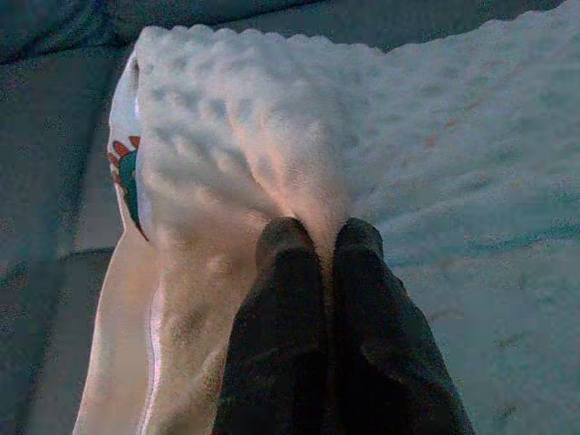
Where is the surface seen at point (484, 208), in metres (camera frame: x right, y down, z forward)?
(0.055, -0.002, 0.107)

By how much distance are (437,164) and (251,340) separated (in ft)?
0.298

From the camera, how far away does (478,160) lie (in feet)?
0.396

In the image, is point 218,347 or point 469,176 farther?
point 469,176

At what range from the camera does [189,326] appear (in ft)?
0.291

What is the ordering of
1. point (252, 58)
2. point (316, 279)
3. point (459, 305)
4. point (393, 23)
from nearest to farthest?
point (316, 279), point (459, 305), point (252, 58), point (393, 23)

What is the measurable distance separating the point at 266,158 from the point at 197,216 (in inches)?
1.06

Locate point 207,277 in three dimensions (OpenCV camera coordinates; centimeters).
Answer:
(-2.2, 1.6, 9.8)

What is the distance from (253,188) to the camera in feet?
0.359

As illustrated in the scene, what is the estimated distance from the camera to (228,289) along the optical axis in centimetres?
9.6

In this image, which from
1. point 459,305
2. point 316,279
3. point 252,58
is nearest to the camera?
point 316,279

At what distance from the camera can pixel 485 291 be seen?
3.82 inches

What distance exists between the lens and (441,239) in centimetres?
10.4

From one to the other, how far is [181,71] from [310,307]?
122 mm

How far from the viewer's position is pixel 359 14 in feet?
1.131

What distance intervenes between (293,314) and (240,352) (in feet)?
0.035

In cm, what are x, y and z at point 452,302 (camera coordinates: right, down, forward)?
(4.2, 2.3, 9.7)

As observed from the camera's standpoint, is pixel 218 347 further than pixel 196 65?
No

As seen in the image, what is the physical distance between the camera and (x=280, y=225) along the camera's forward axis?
8.7 cm

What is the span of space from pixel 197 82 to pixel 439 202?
9.8 cm

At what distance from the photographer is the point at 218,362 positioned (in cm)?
8.6

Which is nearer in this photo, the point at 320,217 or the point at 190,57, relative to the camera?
the point at 320,217
